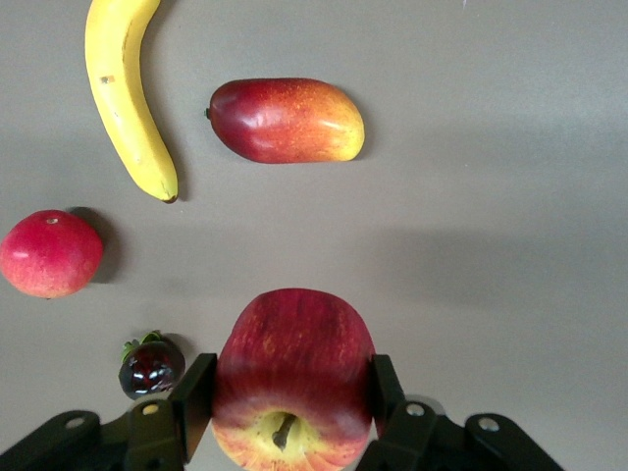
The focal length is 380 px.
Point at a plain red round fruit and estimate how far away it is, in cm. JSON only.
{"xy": [51, 254], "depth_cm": 32.1}
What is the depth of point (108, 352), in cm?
41.8
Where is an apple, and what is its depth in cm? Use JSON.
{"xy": [290, 401], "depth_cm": 12.9}
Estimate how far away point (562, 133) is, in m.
0.301
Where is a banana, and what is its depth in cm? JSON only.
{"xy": [116, 25], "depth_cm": 29.2}
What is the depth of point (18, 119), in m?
0.356
